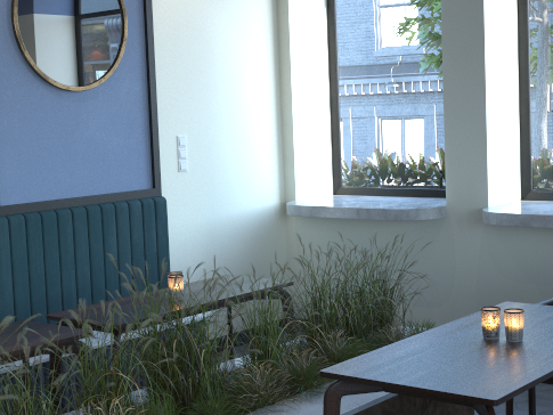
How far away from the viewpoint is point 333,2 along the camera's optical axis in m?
7.80

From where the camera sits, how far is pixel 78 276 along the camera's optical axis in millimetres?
6087

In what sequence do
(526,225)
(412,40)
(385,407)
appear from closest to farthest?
(385,407) → (526,225) → (412,40)

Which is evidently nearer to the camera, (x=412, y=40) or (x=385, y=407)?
(x=385, y=407)

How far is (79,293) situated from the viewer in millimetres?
6095

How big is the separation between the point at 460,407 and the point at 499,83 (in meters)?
2.61

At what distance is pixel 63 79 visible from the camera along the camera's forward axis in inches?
238

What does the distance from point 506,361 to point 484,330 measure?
0.36 meters

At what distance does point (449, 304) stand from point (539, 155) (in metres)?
1.19

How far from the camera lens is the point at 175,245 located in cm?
681

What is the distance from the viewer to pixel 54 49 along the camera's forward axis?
5.98 meters

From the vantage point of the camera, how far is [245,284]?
546 cm

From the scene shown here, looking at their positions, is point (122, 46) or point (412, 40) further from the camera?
point (412, 40)

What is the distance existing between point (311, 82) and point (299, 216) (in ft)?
3.73

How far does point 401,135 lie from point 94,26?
252 centimetres

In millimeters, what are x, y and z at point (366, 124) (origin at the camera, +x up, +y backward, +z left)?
(635, -7740, -692)

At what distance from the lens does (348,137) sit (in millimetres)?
7859

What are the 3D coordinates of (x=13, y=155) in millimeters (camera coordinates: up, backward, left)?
(297, -5793, 1501)

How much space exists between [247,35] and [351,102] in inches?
40.4

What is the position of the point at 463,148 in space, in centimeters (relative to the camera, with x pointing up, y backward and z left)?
(39, -666, -124)

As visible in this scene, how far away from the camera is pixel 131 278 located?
6.42m

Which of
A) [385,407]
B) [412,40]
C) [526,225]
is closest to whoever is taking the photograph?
[385,407]

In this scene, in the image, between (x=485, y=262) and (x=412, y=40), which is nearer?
(x=485, y=262)
